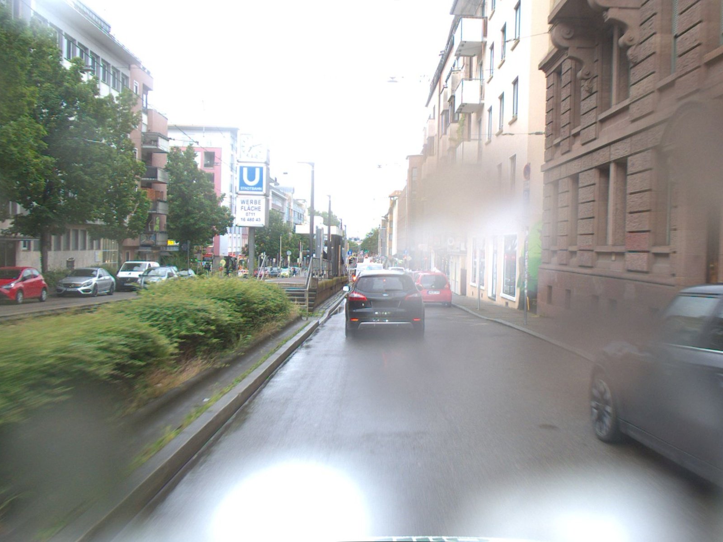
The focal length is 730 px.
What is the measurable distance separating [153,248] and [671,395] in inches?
2595

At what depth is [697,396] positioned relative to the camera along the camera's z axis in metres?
4.89

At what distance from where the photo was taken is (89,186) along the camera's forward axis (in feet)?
122

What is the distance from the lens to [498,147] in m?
33.2

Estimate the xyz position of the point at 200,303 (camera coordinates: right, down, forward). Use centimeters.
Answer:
(-205, 40, 941)

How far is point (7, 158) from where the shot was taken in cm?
2869

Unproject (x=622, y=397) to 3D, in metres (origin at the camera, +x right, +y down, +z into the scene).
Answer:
(2.27, 1.05, 6.27)

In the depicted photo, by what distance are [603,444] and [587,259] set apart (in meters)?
13.4

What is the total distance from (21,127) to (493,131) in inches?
801

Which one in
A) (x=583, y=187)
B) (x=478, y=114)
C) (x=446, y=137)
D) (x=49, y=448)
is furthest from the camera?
(x=446, y=137)

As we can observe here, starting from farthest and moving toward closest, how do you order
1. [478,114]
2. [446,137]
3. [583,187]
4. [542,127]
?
[446,137] > [478,114] > [542,127] > [583,187]

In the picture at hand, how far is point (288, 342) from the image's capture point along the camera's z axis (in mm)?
13771

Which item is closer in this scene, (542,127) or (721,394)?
(721,394)

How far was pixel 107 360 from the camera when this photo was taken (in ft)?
18.9

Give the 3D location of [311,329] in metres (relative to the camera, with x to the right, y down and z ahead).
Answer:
(-1.16, 1.32, 17.15)

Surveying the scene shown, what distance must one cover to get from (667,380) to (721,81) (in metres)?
8.63

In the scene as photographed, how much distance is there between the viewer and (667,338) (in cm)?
569

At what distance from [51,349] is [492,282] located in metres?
30.9

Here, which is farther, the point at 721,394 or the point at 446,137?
the point at 446,137

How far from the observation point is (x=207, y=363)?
8.72 metres

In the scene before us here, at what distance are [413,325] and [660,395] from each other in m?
10.2

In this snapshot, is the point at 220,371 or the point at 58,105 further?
the point at 58,105

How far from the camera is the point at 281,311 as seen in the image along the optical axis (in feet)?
52.8
